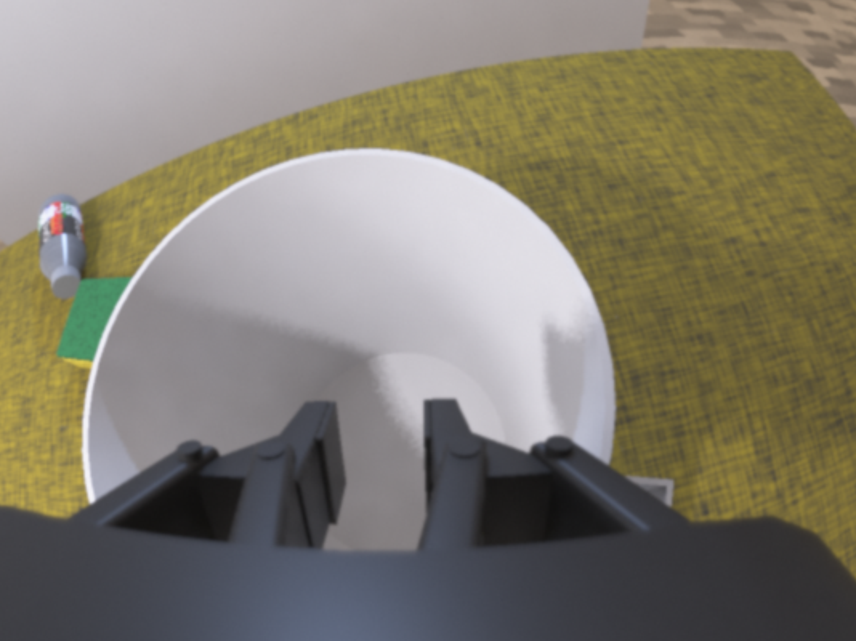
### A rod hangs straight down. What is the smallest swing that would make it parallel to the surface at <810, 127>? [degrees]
90 deg.

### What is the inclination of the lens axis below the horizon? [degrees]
65 deg.

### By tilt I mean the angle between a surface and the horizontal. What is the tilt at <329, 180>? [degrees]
82 deg.

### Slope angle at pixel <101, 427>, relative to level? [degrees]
82 deg.

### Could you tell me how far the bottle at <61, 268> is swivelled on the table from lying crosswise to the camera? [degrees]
56 deg.

